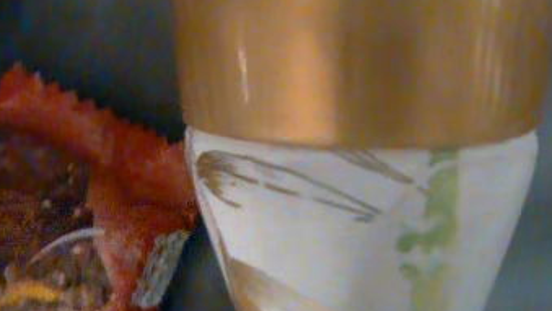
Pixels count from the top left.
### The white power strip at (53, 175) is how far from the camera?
I can't see the white power strip here.

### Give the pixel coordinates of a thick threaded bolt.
I can't answer that: there isn't a thick threaded bolt in the photo.

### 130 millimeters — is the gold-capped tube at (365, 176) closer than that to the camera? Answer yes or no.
yes

